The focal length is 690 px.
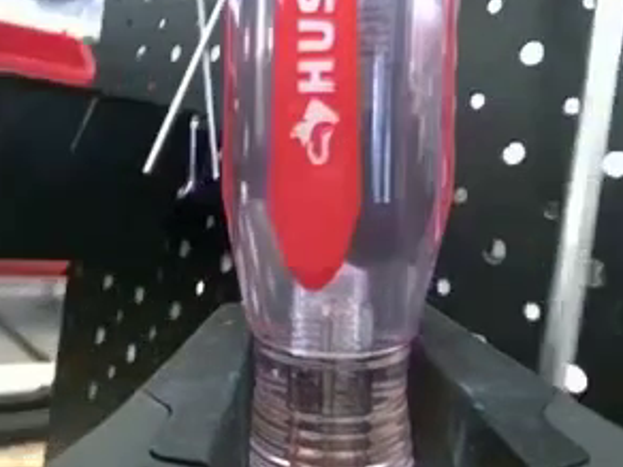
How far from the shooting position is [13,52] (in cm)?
326.7

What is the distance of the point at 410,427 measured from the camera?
0.296 ft

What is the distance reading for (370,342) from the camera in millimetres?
87

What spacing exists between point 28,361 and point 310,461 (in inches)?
119.88

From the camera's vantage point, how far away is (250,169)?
0.085 m

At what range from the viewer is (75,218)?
0.212 meters

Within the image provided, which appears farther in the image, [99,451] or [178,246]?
[178,246]

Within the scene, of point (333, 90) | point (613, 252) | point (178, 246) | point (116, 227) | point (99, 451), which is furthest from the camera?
point (178, 246)

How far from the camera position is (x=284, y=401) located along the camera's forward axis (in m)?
0.088

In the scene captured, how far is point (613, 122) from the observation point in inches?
6.66

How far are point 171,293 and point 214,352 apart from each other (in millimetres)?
189

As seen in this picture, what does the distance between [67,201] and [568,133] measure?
5.67 inches

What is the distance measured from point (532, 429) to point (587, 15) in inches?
5.35

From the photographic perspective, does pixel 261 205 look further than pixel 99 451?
Yes

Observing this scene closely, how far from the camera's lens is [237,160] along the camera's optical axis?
0.087m

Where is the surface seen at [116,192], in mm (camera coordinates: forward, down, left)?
(223, -13, 65)

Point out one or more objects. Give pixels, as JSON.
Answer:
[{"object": "clear-and-red plastic handle", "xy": [336, 143]}]

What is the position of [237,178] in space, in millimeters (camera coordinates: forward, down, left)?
(88, -7, 10)
